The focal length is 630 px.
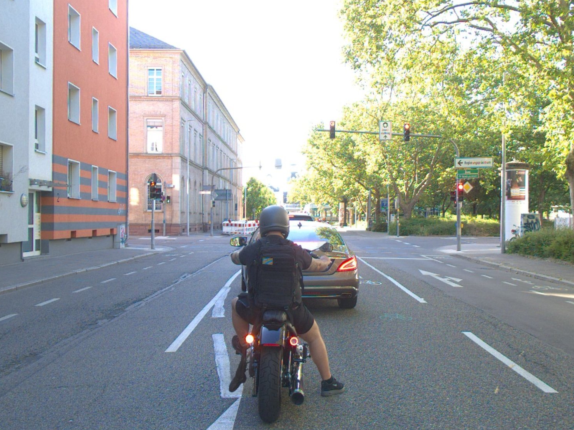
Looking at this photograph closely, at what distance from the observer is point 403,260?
22.9 m

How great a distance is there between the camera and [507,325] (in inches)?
361

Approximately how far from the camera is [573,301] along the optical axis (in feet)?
39.3

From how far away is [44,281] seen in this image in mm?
15453

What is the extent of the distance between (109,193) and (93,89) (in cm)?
511

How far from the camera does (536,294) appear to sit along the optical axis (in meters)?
13.2

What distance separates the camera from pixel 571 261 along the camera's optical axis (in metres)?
20.1

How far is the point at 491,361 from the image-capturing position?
6802mm

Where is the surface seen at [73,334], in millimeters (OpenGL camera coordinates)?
(-2925, -1557, -8692)

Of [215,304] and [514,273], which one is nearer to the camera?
[215,304]

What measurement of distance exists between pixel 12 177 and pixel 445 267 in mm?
13554

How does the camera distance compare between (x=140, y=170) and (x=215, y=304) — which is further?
(x=140, y=170)

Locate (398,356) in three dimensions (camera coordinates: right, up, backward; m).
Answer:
(1.25, -1.51, -7.01)

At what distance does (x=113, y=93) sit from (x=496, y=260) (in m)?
18.3

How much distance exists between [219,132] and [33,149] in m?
51.4

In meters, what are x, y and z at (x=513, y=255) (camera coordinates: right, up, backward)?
(8.97, -1.52, -24.49)

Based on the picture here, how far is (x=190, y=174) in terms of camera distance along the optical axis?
53496mm

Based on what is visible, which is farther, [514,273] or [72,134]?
[72,134]

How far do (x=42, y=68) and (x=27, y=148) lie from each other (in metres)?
2.92

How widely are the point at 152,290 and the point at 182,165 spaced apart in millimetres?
36573

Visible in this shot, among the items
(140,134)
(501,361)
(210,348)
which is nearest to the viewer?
(501,361)

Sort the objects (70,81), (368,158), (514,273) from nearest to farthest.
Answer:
(514,273) → (70,81) → (368,158)

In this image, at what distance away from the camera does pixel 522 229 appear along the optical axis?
88.2 feet
